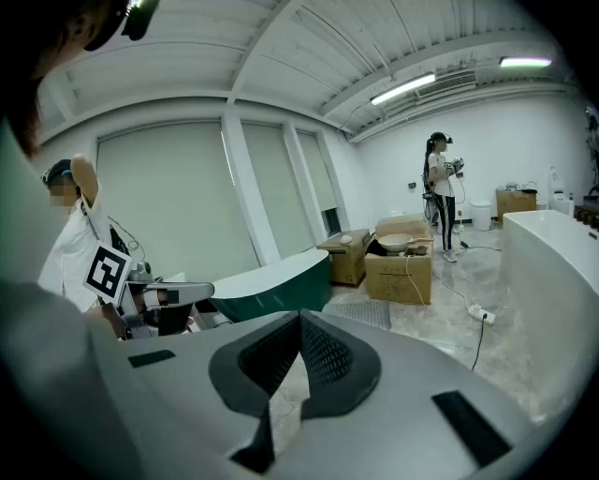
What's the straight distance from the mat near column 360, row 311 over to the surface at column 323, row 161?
approximately 265.1 cm
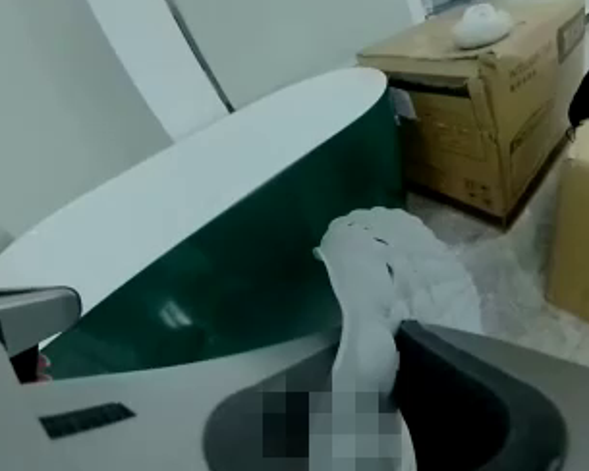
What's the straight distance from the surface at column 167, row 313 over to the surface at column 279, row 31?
approximately 90.4 cm
